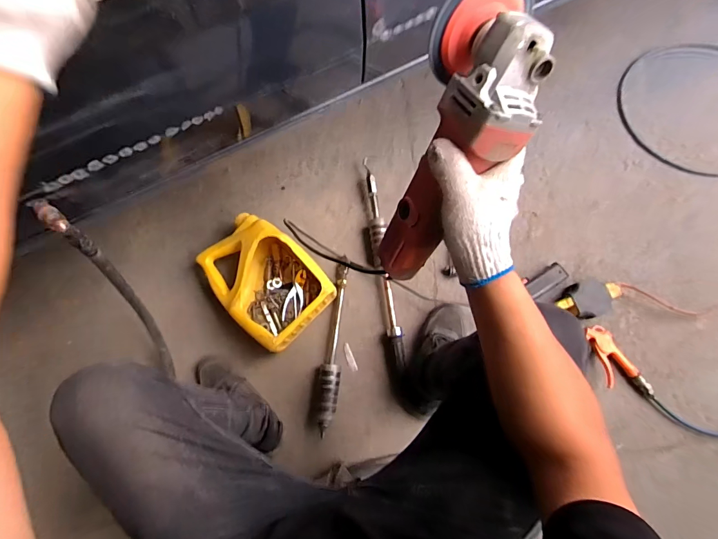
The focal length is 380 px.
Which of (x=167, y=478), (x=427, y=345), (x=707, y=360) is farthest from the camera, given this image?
(x=707, y=360)

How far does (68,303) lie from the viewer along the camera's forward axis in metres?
0.89

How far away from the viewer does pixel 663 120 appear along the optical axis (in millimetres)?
1051

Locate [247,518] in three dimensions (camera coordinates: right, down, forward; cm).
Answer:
(-13.3, 29.8, 45.5)

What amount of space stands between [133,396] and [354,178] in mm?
711

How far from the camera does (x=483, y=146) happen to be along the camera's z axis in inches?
11.93

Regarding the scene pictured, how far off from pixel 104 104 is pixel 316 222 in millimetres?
569

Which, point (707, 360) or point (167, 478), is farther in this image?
point (707, 360)

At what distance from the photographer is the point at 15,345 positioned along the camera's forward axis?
0.83m

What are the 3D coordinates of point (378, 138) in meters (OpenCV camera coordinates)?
(0.052, -0.347, 1.009)

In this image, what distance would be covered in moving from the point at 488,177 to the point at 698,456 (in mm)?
910

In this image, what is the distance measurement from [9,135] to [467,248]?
0.36 m

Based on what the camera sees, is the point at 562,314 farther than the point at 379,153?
No

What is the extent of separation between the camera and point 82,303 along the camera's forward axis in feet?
2.97

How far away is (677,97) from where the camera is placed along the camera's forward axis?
1040 millimetres

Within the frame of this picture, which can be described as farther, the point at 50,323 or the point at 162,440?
the point at 50,323

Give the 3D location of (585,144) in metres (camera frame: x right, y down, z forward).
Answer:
(0.601, -0.332, 1.006)

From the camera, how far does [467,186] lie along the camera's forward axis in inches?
12.44

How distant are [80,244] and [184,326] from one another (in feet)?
1.31

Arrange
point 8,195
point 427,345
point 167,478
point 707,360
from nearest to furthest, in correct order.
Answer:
point 8,195 → point 167,478 → point 427,345 → point 707,360

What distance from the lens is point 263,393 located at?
87.6 centimetres

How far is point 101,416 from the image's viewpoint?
1.381ft

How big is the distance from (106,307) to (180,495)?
671 millimetres
